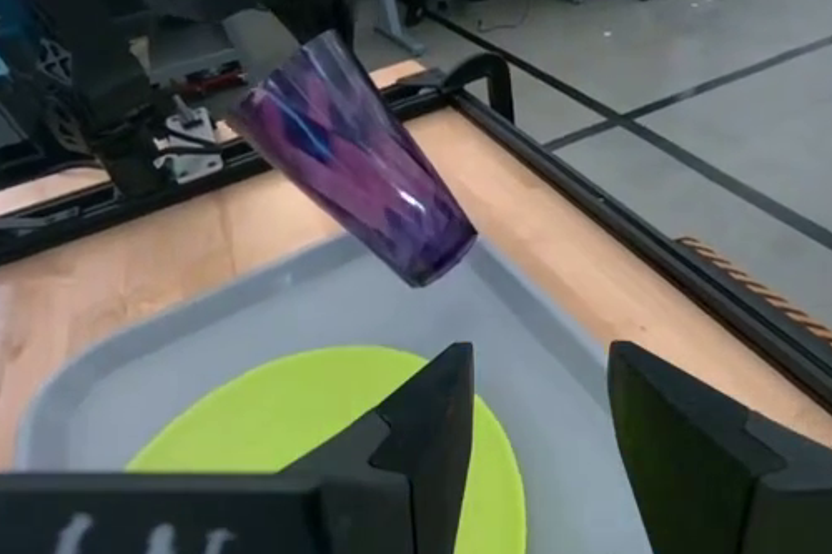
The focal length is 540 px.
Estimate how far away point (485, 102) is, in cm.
64.8
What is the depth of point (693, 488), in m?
0.070
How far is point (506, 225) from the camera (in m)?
0.494
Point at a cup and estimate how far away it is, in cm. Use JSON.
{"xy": [312, 117], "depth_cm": 30.7}
